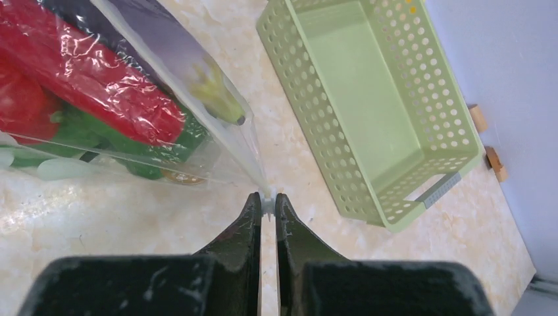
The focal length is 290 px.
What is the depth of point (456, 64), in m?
0.536
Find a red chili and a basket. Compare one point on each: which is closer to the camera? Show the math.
Red chili: at (60, 56), depth ~ 11.6 cm
Basket: at (355, 52), depth ~ 41.5 cm
Comparison: 11.6 < 41.5
Answer: red chili
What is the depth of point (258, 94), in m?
0.339
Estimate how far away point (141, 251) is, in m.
0.266
